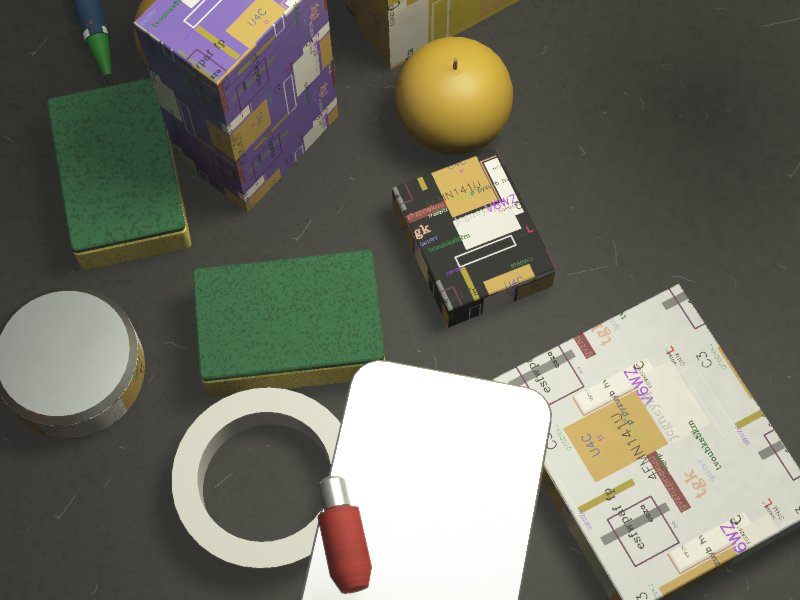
**Does the sponge near (x=117, y=175) fit in 10 centimetres of space side to side? (yes/no)**
yes

**What would you say the width of the plug is? (Unit: centimeters)**
I'd put it at 1.6 centimetres.

**Would you say the box near (x=472, y=237) is wider than 17 centimetres? (yes/no)**
no

